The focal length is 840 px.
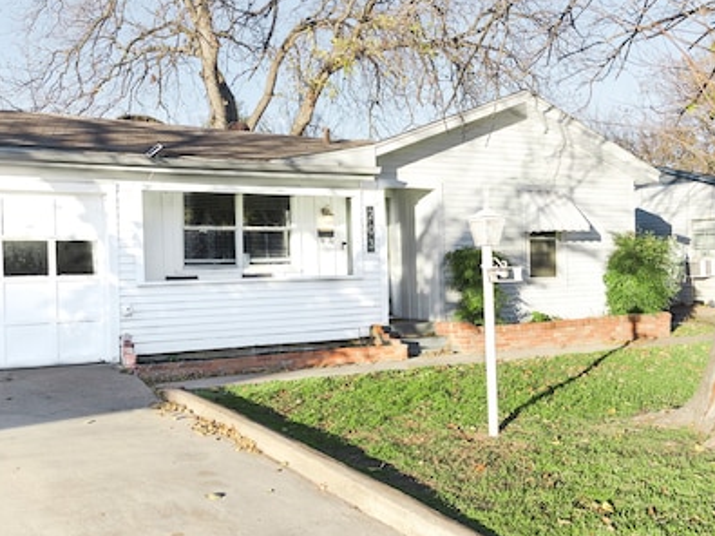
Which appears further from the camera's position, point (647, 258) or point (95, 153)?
point (647, 258)

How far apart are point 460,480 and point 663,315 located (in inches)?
477

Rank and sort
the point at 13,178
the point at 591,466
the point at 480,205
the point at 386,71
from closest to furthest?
the point at 591,466, the point at 13,178, the point at 480,205, the point at 386,71

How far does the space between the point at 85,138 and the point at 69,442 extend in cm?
702

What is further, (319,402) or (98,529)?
(319,402)

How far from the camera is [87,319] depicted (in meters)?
12.0

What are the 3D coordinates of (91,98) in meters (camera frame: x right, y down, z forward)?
(-7.66, -4.88, 24.64)

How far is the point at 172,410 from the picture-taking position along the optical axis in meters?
9.13

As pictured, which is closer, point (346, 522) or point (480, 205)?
point (346, 522)

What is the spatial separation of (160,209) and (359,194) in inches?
129

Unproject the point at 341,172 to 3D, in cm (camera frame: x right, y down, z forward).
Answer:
(-26, -155, 1380)

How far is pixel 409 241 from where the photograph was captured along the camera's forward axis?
16273 millimetres

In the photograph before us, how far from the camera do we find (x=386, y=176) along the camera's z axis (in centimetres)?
1511

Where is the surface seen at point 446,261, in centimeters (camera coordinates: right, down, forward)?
(167, -12, 1572)

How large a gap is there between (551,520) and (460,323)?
9832 millimetres

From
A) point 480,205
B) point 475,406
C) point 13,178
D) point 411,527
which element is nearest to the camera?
point 411,527

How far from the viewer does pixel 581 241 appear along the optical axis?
17.6 m

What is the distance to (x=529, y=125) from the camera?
1685cm

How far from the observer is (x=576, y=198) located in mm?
17513

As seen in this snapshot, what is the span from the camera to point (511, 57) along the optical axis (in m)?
8.58

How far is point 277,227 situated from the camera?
1448 cm

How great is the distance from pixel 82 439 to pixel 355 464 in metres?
2.64

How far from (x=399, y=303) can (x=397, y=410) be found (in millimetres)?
7756
